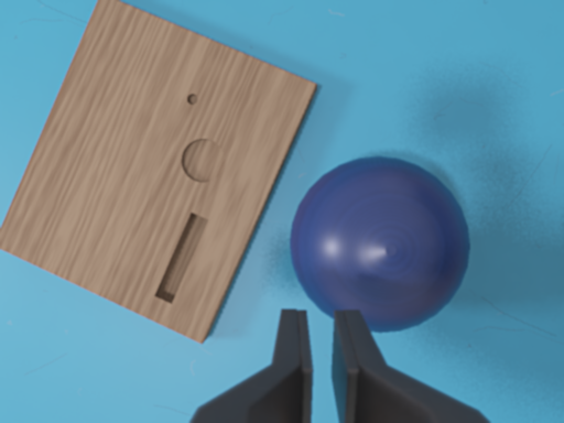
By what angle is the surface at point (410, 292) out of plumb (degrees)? 64
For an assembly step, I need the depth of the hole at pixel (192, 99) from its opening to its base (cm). 0.3
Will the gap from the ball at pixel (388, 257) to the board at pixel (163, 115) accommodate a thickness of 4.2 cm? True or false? False
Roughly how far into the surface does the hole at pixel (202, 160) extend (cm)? 0.3
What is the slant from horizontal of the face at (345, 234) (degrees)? 24
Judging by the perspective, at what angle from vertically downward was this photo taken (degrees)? 4
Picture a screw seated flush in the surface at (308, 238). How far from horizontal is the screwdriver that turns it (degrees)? 39
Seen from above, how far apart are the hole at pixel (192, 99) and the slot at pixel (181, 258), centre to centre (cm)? 7.1
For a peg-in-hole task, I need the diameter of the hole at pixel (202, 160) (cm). 2.0
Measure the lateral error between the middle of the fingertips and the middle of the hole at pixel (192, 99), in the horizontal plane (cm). 10.1
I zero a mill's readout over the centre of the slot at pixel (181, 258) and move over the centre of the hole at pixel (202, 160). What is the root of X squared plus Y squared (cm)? 4.5
